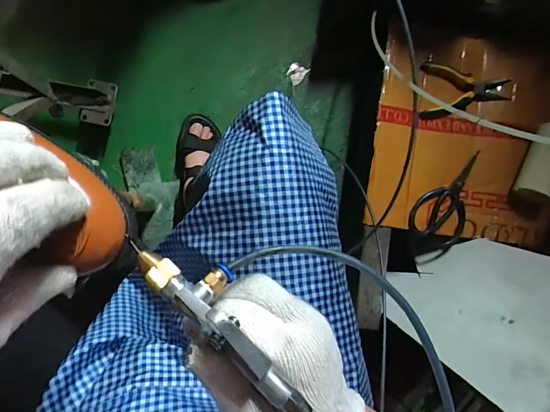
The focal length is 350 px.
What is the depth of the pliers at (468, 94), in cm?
72.4
